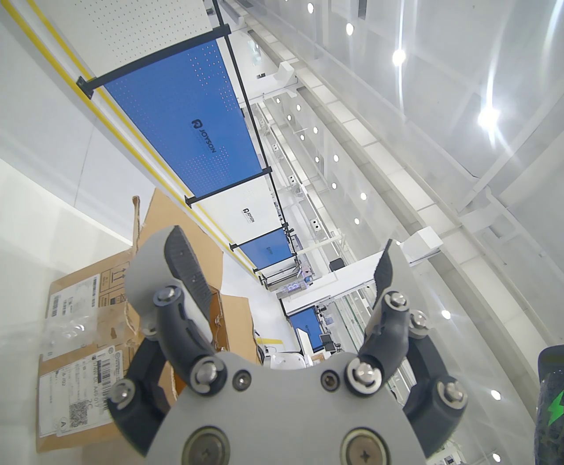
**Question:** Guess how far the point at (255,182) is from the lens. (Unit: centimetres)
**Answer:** 278 centimetres

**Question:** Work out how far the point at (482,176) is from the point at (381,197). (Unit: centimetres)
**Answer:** 238 centimetres

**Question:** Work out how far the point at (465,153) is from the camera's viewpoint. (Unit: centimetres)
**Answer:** 387 centimetres

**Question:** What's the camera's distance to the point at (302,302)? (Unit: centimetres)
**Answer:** 557 centimetres

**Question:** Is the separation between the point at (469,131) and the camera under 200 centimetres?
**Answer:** no

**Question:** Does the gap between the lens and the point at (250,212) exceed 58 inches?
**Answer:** yes

